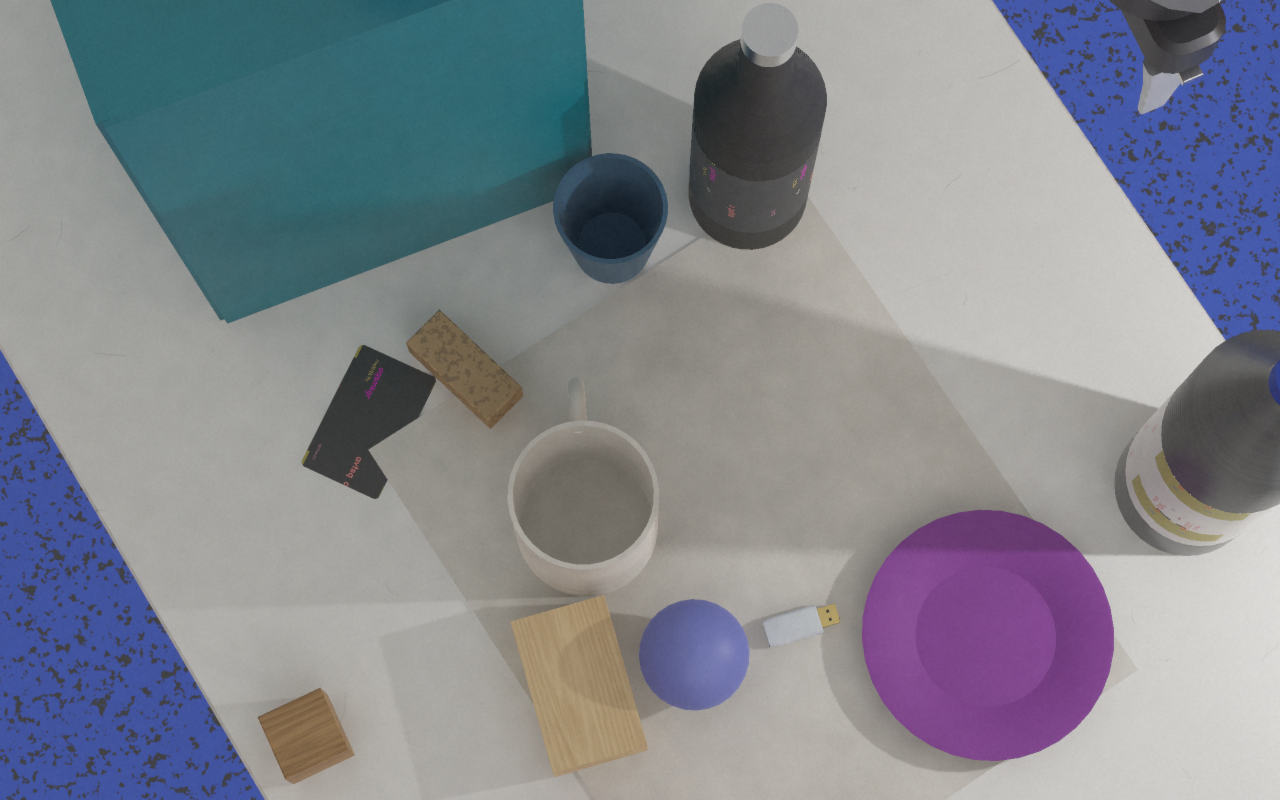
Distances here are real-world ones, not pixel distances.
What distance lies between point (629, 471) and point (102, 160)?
396 mm

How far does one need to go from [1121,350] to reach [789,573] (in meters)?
0.254

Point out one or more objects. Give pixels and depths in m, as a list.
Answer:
- plate [988,635]: 1.658 m
- card [366,419]: 1.691 m

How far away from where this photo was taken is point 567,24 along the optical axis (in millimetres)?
1424

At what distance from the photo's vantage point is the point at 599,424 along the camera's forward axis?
1577 mm

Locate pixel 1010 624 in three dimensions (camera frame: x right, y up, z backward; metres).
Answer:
(0.228, -0.138, -1.659)

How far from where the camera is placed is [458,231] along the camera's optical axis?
170.6 cm

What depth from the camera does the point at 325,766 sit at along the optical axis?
5.357 ft

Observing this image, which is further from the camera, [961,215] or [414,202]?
[961,215]

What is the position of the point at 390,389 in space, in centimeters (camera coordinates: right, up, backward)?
(-15.7, 0.7, -169.5)

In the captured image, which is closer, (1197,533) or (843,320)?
(1197,533)

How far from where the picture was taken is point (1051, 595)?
5.448 feet

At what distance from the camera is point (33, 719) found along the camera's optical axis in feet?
7.909

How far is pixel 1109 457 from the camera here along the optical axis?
5.535 ft

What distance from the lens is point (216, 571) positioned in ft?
5.485

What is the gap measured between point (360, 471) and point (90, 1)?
0.440 m

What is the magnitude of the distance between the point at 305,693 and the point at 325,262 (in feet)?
0.869
